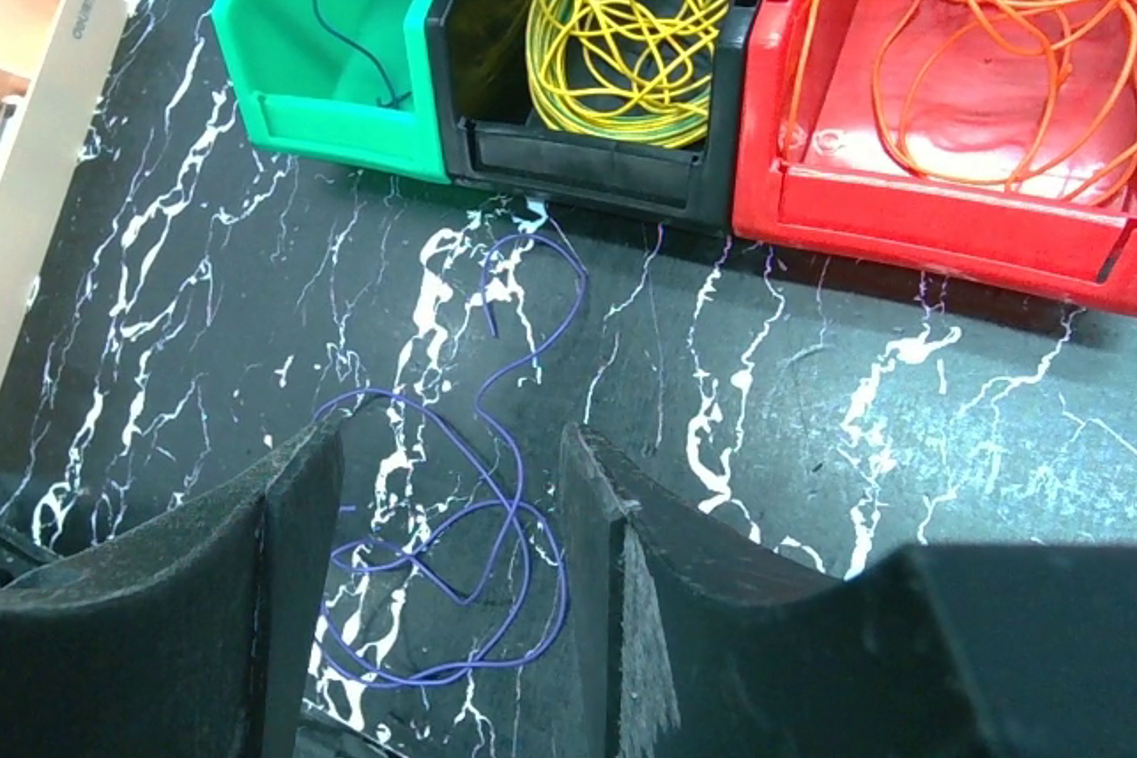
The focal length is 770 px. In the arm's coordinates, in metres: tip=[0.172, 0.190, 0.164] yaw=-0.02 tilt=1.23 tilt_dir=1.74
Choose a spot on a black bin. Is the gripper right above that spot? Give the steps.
Black bin: at (669, 184)
Where the gripper would land: (652, 513)
Gap right in the image ≈ 0.025 m
Gap up in the image ≈ 0.109 m
Image right, in the arm's axes = (cos(yaw), sin(yaw)) = (cos(-0.02), sin(-0.02)) = (1.000, -0.020)
Image up, in the arm's axes = (-sin(yaw), cos(yaw)) = (0.020, 1.000)
Move = gap right × image right + gap up × image up = 0.025 × (1.000, -0.020) + 0.109 × (0.020, 1.000) = (0.027, 0.108) m
New position = tip + move = (0.172, 0.190) + (0.027, 0.108) = (0.199, 0.298) m
Distance to move = √(0.027² + 0.108²) = 0.111 m
Lined up (within 0.02 m)? 0.111 ≥ 0.02, so no
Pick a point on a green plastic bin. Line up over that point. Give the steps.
Green plastic bin: at (315, 76)
Where the gripper would land: (652, 513)
Gap right in the image ≈ -0.152 m
Gap up in the image ≈ 0.224 m
Image right, in the arm's axes = (cos(yaw), sin(yaw)) = (cos(-0.02), sin(-0.02)) = (1.000, -0.020)
Image up, in the arm's axes = (-sin(yaw), cos(yaw)) = (0.020, 1.000)
Move = gap right × image right + gap up × image up = -0.152 × (1.000, -0.020) + 0.224 × (0.020, 1.000) = (-0.148, 0.227) m
New position = tip + move = (0.172, 0.190) + (-0.148, 0.227) = (0.024, 0.417) m
Distance to move = √((-0.148)² + 0.227²) = 0.271 m
Lined up before the move (within 0.02 m)? 0.271 ≥ 0.02, so no
